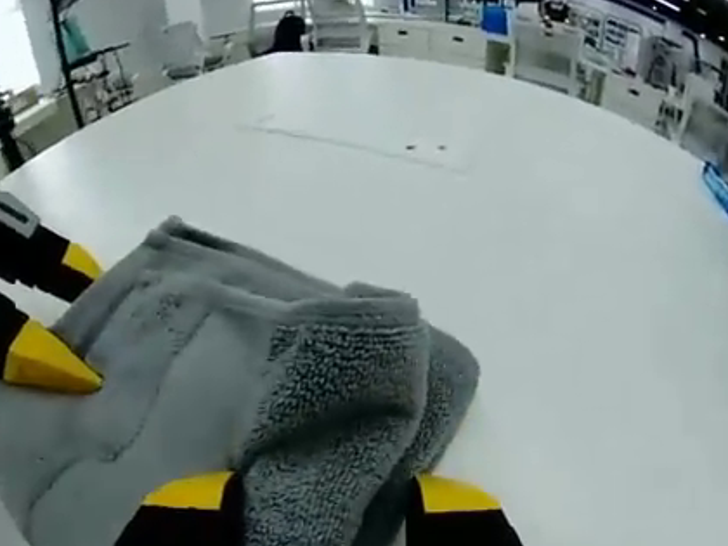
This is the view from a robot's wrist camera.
Query: Does the surface at (286, 191) or the surface at (415, 115) sit farther from the camera?
Result: The surface at (415, 115)
Query: Does the surface at (382, 477) or the surface at (574, 205) sit farther from the camera?
Result: The surface at (574, 205)
Query: Does the surface at (559, 389) or the surface at (316, 217) sit farther from the camera?
Result: The surface at (316, 217)
